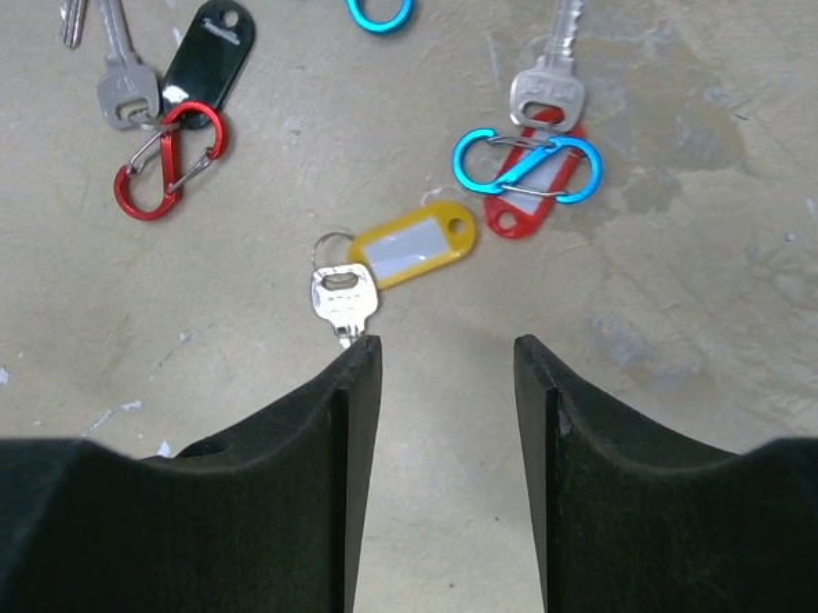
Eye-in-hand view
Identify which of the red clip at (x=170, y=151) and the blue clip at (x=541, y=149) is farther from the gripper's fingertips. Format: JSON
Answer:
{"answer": "red clip"}
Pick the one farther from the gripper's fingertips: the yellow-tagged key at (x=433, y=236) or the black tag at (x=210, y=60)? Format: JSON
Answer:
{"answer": "black tag"}
